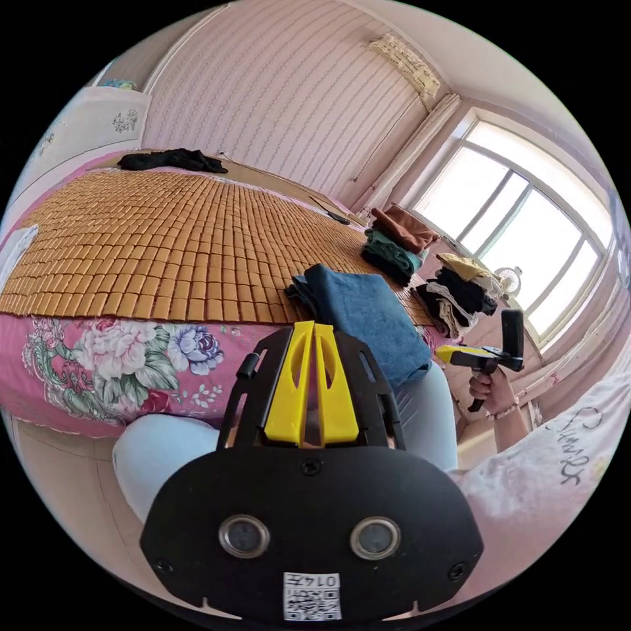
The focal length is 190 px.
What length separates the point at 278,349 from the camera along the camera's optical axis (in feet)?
0.32

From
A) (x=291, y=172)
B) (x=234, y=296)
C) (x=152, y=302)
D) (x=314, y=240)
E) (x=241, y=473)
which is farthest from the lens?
(x=291, y=172)

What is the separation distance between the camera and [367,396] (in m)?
0.07

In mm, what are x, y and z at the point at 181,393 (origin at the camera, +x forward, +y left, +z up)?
(194, 178, -93)

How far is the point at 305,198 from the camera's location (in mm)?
1298

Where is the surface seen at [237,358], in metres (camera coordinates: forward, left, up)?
(0.249, 0.114, -0.052)

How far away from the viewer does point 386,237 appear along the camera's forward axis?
0.81 m

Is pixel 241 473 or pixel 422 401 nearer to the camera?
pixel 241 473

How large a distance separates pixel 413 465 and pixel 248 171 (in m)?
1.94

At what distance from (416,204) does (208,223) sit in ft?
8.84

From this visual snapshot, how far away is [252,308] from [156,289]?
17.0 centimetres

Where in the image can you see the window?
(518,243)

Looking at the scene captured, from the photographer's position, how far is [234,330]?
0.27m

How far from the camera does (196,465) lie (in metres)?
0.04

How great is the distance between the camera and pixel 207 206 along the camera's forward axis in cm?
49.9

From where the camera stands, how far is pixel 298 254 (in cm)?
55.1

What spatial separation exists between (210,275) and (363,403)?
0.35 m

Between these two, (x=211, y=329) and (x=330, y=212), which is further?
(x=330, y=212)
